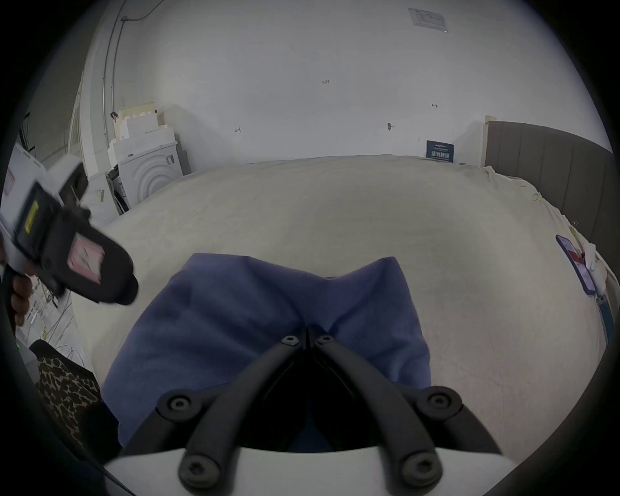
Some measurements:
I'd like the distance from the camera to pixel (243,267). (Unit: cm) 14.6 cm
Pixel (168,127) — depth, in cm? 101.3 cm
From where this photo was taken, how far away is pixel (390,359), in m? 0.095 m
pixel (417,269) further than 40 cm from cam No
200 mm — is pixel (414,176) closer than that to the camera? No
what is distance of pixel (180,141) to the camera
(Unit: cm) 119.0 cm
